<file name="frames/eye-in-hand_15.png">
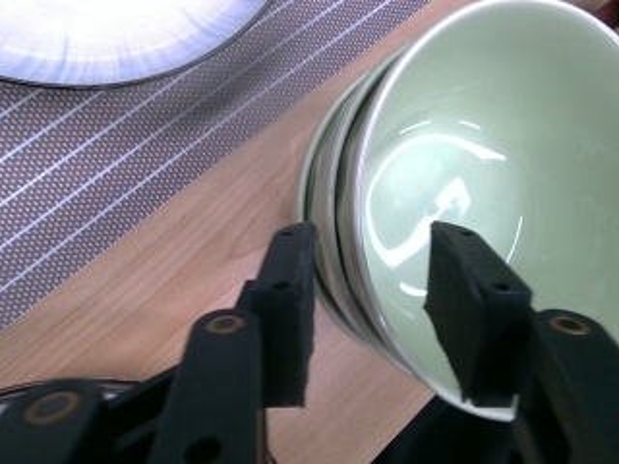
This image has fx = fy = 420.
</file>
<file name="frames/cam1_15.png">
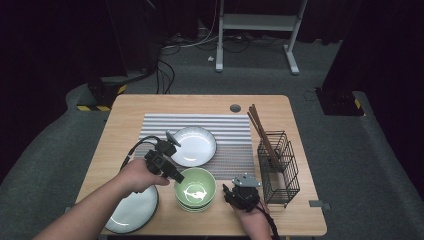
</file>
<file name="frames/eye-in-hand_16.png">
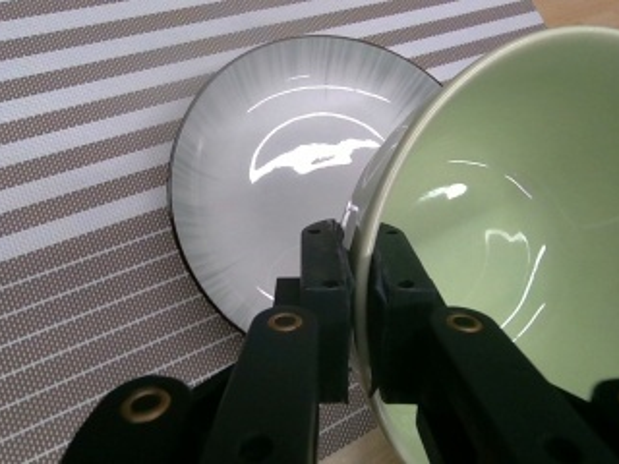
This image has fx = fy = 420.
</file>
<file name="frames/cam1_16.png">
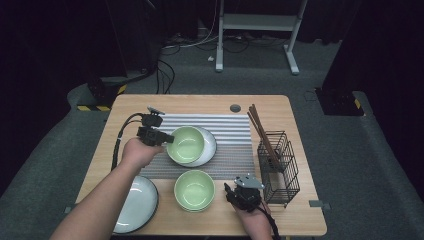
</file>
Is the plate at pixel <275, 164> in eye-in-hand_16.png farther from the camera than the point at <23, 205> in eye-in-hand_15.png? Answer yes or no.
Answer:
yes
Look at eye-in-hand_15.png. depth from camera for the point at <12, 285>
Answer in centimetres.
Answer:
approximately 17.5 cm
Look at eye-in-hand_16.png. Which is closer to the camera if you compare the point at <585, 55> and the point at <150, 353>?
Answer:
the point at <585, 55>
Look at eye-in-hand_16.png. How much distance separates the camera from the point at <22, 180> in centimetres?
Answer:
approximately 20.5 cm
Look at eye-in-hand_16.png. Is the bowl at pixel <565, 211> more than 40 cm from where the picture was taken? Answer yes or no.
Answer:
no
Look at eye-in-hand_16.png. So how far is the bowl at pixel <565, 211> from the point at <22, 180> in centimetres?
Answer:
approximately 25.5 cm
